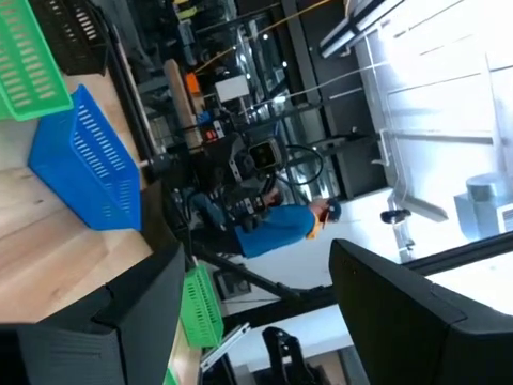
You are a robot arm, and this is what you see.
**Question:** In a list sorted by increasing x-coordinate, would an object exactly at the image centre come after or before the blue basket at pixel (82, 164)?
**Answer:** after

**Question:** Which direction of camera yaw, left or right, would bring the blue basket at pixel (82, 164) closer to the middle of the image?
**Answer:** left

